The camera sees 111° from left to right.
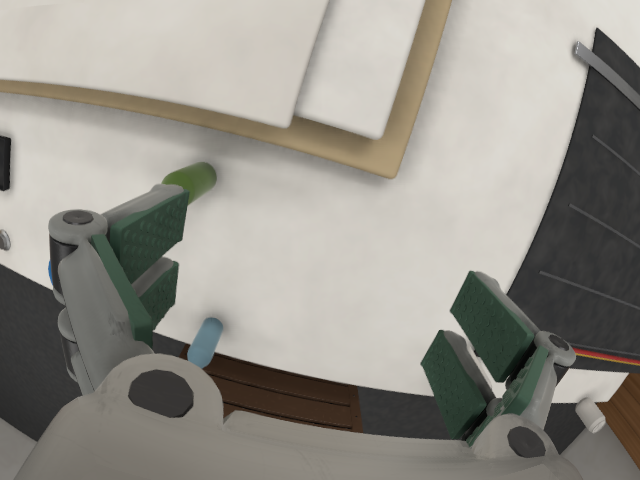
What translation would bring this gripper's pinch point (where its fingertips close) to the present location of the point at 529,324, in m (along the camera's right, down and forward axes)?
(0.068, 0.008, -0.038)

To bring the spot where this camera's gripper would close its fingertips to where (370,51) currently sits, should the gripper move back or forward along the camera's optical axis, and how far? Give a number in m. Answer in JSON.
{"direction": "forward", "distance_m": 0.244}

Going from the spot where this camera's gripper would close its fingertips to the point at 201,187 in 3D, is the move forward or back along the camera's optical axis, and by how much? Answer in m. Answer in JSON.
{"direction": "forward", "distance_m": 0.317}

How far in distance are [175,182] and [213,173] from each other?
11.5cm

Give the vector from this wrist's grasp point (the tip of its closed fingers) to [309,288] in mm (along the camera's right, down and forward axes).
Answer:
(-18, 68, 462)

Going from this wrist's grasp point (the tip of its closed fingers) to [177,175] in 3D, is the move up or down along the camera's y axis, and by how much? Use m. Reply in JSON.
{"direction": "up", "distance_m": 0.104}

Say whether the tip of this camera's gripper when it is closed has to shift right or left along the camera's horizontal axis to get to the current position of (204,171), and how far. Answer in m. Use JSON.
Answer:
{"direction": "left", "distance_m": 0.173}

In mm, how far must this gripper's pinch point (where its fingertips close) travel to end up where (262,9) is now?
379

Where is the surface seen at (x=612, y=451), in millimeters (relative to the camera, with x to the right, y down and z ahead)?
(2551, 1845, 1638)

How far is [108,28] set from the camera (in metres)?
0.33

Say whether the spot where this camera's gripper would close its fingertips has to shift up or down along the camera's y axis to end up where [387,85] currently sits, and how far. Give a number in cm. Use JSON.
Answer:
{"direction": "up", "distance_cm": 21.8}

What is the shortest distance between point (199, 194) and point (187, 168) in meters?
0.04

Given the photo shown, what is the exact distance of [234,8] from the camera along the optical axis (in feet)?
1.10

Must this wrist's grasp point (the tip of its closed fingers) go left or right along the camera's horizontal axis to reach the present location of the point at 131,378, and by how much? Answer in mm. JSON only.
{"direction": "left", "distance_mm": 23}

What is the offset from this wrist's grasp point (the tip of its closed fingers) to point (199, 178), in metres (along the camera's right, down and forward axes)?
(-0.170, -0.106, 0.313)

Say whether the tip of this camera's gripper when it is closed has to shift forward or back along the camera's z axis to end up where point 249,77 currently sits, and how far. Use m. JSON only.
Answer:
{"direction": "forward", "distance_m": 0.243}

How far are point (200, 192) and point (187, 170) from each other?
0.04 meters

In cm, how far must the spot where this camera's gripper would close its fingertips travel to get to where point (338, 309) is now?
49.2

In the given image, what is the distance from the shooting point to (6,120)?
18.04 inches

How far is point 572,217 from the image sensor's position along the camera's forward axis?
53.3 cm
